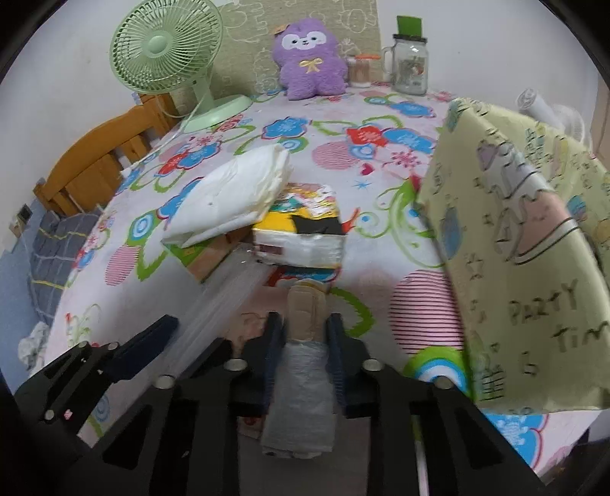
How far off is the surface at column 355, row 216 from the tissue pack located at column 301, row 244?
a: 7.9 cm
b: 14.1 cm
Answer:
a: 7.9 cm
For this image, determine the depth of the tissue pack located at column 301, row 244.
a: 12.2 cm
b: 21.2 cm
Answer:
a: 12.2 cm
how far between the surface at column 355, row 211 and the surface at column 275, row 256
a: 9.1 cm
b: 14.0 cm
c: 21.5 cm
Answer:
a: 9.1 cm
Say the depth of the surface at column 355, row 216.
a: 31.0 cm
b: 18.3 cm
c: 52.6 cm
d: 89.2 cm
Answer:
b: 18.3 cm
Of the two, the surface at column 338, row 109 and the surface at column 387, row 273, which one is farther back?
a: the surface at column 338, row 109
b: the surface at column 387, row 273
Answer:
a: the surface at column 338, row 109
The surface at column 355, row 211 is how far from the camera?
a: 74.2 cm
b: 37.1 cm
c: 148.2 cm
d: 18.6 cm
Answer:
d: 18.6 cm
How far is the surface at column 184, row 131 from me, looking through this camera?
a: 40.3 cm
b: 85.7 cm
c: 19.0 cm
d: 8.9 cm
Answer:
a: 40.3 cm
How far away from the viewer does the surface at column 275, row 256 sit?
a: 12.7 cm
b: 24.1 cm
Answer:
a: 12.7 cm
